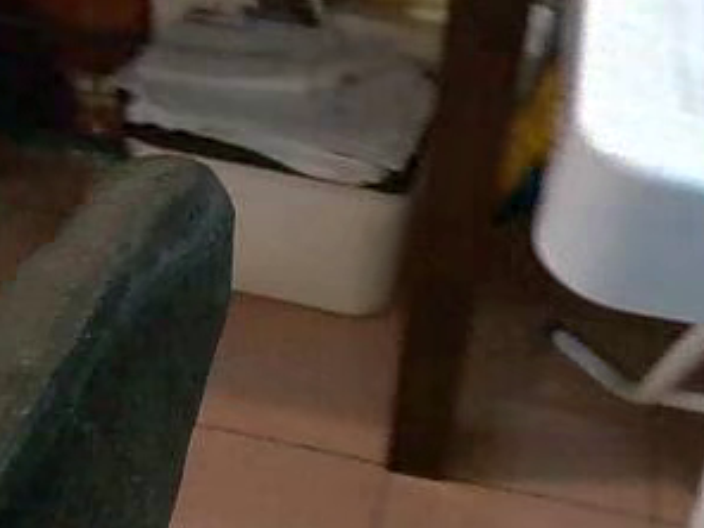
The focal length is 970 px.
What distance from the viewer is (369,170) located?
38.94 inches

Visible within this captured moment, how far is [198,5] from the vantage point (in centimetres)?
116.9

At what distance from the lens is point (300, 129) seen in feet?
3.32

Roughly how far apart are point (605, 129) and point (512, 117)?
0.52 m

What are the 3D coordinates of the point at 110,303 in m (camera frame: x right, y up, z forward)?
(-0.017, -0.003, 0.074)

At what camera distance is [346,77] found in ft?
3.52

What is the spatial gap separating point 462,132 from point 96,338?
69.5 centimetres

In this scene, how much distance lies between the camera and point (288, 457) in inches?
40.33

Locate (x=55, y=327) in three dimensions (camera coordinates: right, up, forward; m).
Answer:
(-0.020, -0.004, 0.071)

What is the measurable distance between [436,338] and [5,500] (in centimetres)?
82.8

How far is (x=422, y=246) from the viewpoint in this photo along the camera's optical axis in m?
0.82

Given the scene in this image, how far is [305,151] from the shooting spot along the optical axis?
99.5 centimetres

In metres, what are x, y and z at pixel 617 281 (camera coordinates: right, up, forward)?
(0.064, -0.004, 0.229)

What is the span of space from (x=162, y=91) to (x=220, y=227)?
3.182 feet

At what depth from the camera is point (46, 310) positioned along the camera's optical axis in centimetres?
7.3

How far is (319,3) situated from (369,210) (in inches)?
10.29

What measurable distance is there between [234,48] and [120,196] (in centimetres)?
103.9

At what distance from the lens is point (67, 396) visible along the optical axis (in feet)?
0.22
